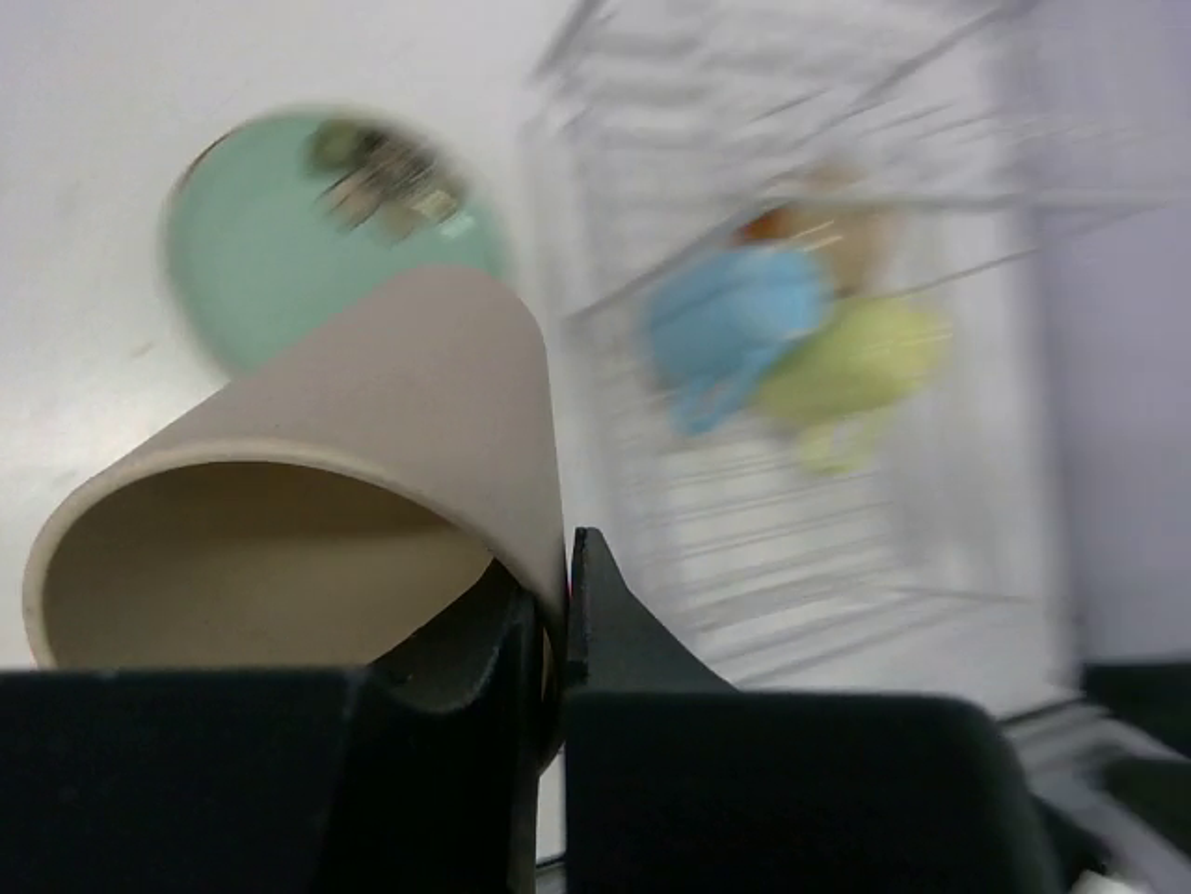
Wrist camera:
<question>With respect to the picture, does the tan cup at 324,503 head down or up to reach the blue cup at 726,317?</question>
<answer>Up</answer>
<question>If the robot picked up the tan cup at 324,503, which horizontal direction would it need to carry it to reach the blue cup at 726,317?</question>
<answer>Right</answer>
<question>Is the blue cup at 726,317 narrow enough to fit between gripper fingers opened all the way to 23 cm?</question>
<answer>Yes</answer>
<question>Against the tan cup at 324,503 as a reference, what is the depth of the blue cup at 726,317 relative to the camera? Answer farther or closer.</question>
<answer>Farther</answer>
